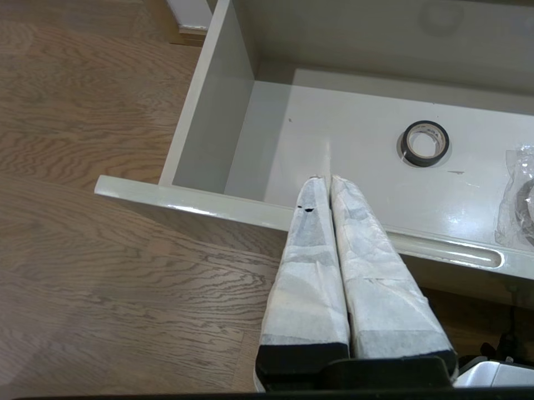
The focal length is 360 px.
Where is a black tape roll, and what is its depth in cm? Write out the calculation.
Location: (424, 126)
Endpoints: (407, 160), (441, 126)
Span in pixels = √((441 - 407)² + (160 - 126)²) = 48 px
True span ≈ 7.0 cm
Distance from the camera = focal length × true span / span in pixels = 360 × 7.0 / 48 = 52.5 cm
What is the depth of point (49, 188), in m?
1.022
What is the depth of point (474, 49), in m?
0.462
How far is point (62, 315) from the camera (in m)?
0.908
